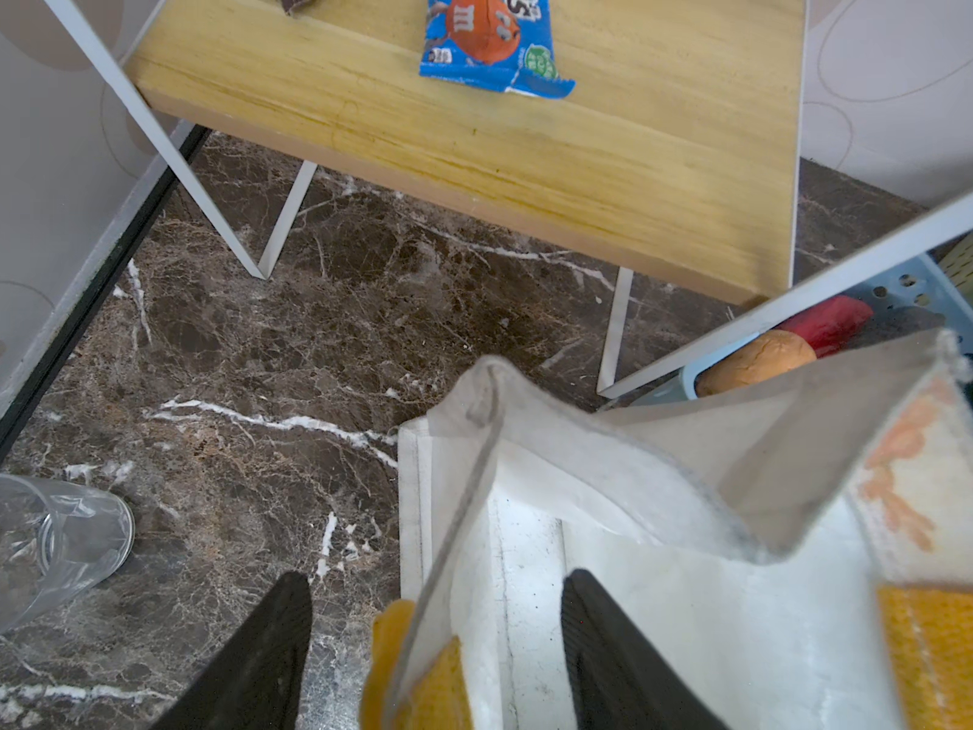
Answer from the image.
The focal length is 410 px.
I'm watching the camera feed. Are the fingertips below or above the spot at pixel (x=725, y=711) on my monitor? In the picture, the fingertips are above the spot at pixel (x=725, y=711).
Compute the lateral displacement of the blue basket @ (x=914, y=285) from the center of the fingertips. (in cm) It's 33.9 cm right.
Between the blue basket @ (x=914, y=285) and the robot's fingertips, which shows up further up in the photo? In the photo, the blue basket @ (x=914, y=285) appears further up.
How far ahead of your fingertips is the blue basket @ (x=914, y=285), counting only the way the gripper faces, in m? 0.211 m ahead.
